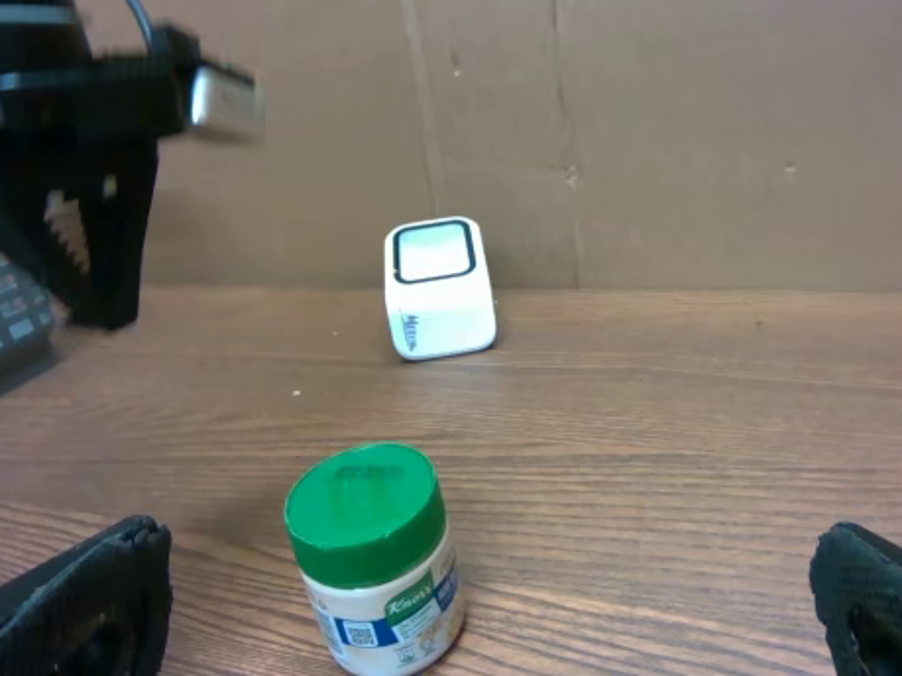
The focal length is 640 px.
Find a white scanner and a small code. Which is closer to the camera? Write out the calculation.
White scanner: pixel (441, 287), depth ≈ 53.9 cm
Small code: pixel (366, 633), depth ≈ 25.7 cm
Depths: 25.7 < 53.9
Closer to the camera: small code
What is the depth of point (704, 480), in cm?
37.4
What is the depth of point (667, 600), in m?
0.30
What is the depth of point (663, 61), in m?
0.54
